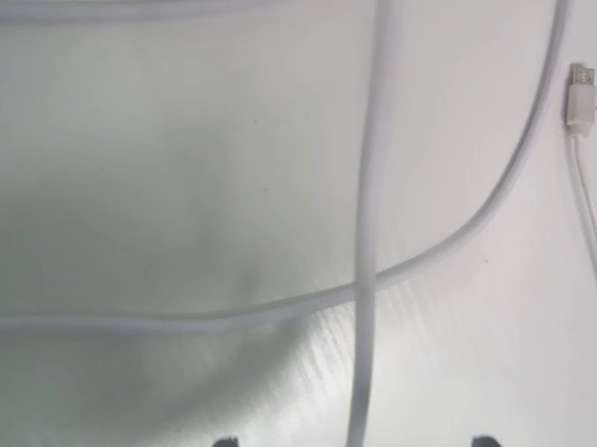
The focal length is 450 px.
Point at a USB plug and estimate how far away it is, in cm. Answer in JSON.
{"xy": [582, 105], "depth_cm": 17.5}
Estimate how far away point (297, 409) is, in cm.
13.7
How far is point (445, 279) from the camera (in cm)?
15.7
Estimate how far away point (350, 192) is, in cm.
14.1
